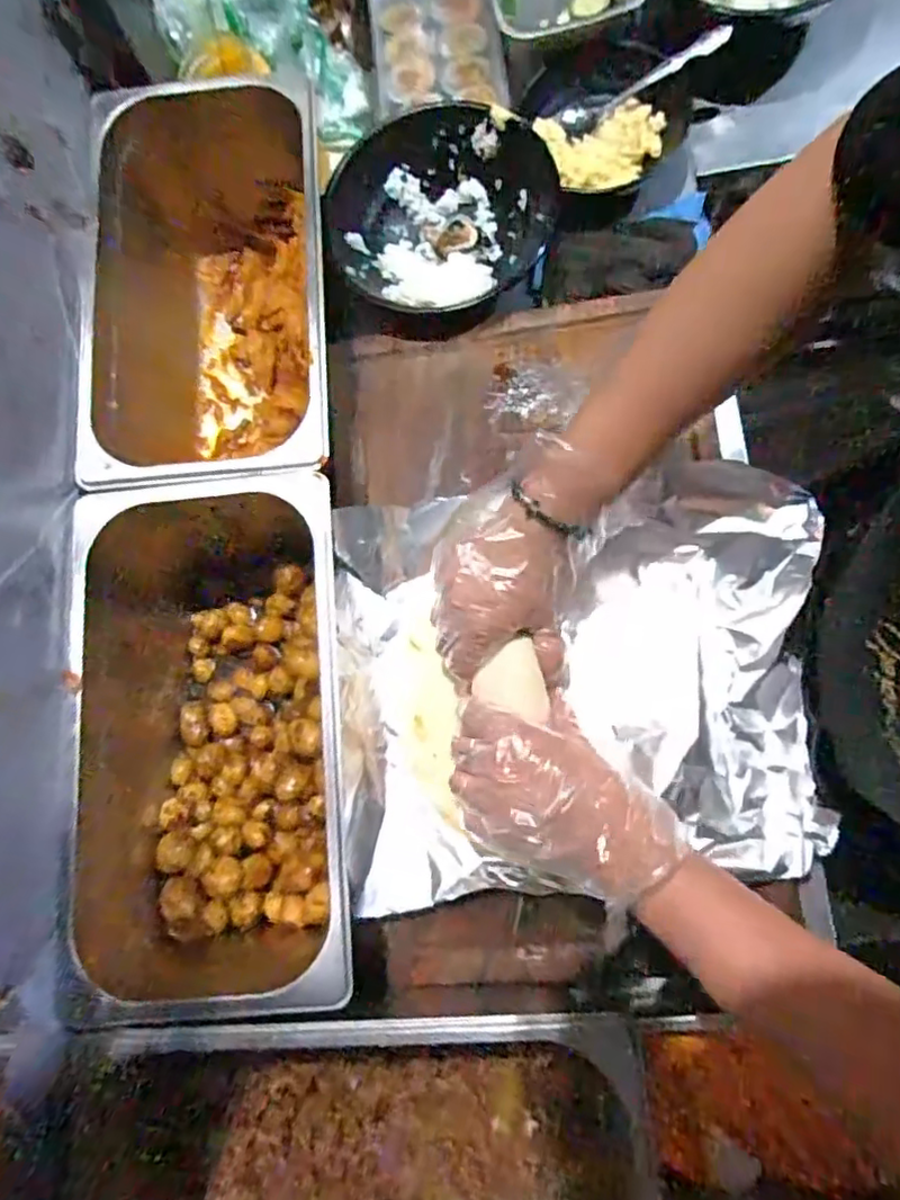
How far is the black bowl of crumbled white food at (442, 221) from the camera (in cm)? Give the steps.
Edge pixels: (323, 207), (559, 207)
Real size ~ 20.2 cm
Apparent size = 559 - 323 = 236 px
Focal length ~ 660 px
Distance = focal length * real size / apparent size = 660 * 20.2 / 236 = 56.5 cm
